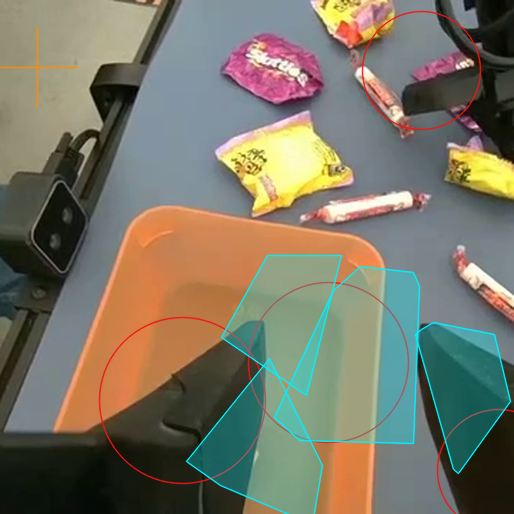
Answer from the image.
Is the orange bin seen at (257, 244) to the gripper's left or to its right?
left

